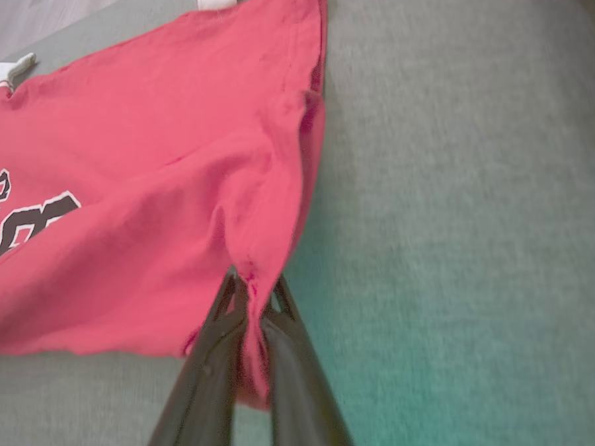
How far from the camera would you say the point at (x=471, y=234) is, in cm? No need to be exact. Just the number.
14
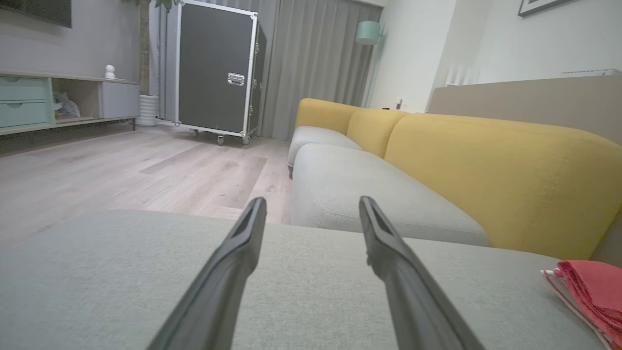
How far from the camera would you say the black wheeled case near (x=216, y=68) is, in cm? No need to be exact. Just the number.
230
